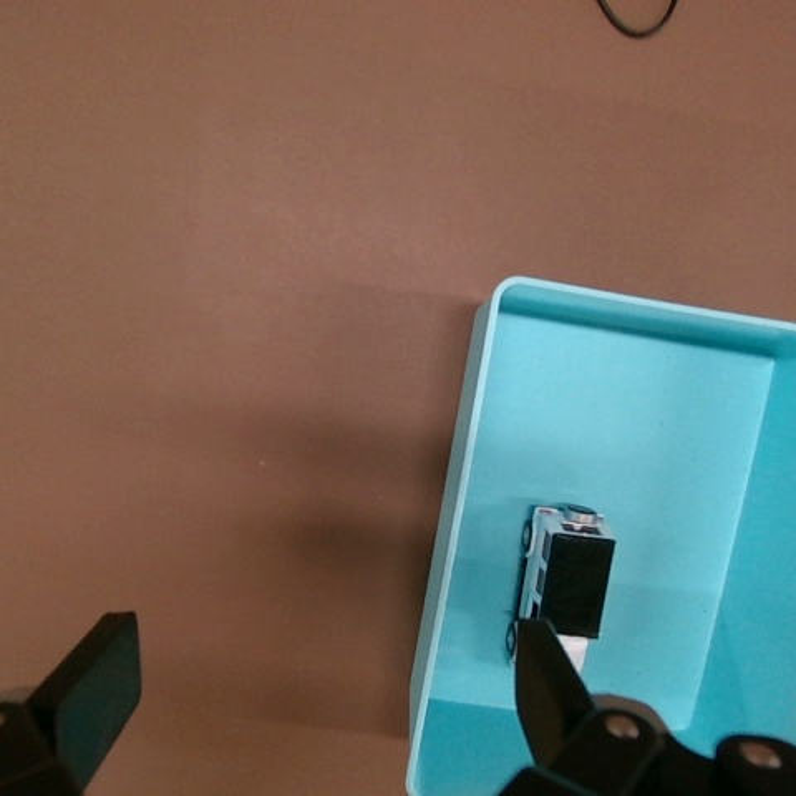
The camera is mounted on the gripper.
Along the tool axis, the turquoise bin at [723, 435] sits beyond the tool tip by 12.0 inches.
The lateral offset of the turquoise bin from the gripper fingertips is 10.6 inches to the right.
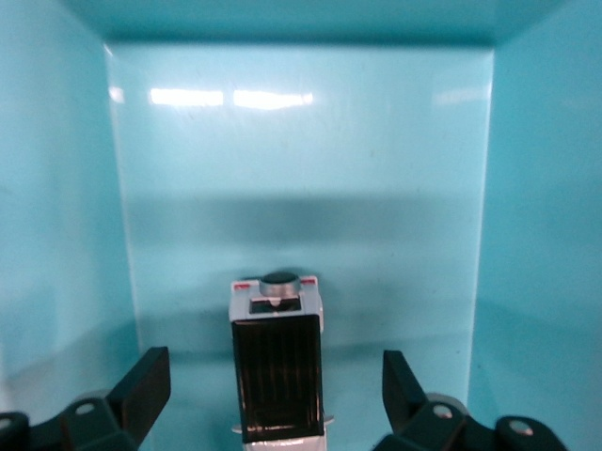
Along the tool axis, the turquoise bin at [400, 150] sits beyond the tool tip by 2.7 inches.
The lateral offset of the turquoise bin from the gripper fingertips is 2.8 inches to the right.
